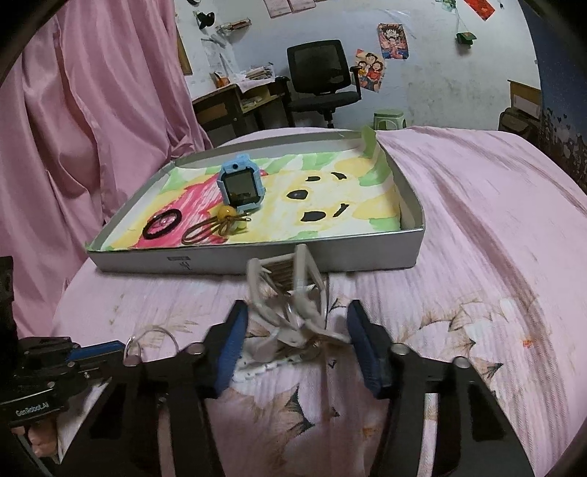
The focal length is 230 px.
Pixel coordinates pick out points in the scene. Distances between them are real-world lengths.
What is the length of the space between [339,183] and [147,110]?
2.772 ft

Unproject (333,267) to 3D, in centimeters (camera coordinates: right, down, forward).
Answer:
(2.6, 1.4, 15.1)

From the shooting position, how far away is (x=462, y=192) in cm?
19.1

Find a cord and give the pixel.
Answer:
[226, 214]

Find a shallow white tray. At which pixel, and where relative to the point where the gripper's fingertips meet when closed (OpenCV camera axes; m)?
[367,252], offset (0.045, -0.034, 0.009)

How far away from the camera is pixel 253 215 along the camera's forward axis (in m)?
0.22

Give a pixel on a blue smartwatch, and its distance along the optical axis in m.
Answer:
(240, 185), 0.204 m

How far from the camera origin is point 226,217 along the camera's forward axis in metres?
0.19

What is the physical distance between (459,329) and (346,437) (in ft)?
0.28

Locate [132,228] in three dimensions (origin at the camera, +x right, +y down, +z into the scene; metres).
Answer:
(-0.225, -0.026, 0.254)

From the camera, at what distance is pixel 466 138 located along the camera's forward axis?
0.31 metres

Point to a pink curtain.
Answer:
(92, 121)

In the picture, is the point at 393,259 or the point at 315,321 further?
the point at 393,259

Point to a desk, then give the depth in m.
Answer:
(228,103), 0.810 m

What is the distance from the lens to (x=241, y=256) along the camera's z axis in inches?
5.87

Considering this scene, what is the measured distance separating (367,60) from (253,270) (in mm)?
2103

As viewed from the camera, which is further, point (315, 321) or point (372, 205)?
point (372, 205)

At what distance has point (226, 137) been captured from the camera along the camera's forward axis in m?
1.11

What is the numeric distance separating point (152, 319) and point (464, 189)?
0.33 metres

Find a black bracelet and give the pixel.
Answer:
(162,224)

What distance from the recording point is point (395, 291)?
131 millimetres

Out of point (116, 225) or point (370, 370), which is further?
point (116, 225)

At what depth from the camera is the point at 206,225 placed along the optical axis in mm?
225
